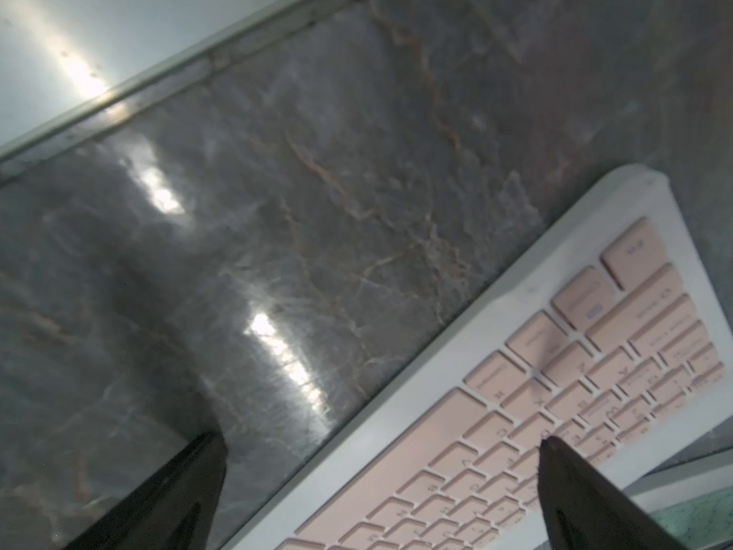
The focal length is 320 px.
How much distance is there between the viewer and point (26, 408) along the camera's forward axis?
0.078 m

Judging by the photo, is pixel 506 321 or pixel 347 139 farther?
pixel 506 321

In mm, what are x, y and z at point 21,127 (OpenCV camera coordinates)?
(-58, -23, 57)

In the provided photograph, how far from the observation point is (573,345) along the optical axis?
0.315 feet

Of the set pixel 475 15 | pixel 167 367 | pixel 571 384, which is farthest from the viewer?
pixel 571 384

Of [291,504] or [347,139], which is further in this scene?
[291,504]

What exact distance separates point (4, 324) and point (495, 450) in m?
0.138

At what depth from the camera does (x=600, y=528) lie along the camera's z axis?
69mm

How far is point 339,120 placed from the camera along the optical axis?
2.39 inches

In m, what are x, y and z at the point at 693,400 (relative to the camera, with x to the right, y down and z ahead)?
(0.134, 0.048, 0.128)

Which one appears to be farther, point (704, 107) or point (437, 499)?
point (437, 499)

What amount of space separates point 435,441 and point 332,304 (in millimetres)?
61

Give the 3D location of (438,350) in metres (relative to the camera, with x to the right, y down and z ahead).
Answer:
(0.020, 0.020, 0.089)

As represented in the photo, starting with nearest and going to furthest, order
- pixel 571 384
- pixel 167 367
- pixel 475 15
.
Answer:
1. pixel 475 15
2. pixel 167 367
3. pixel 571 384

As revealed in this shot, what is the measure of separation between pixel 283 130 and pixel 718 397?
0.193m

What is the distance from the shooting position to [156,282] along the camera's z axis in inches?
2.71

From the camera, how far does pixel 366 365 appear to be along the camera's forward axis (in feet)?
0.297

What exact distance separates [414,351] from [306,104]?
0.210 feet

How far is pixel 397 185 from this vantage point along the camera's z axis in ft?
0.223

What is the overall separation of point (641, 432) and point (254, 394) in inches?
6.04

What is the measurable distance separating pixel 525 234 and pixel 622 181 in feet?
0.080

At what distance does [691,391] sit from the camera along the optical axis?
12.5cm

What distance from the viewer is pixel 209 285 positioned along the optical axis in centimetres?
7.1
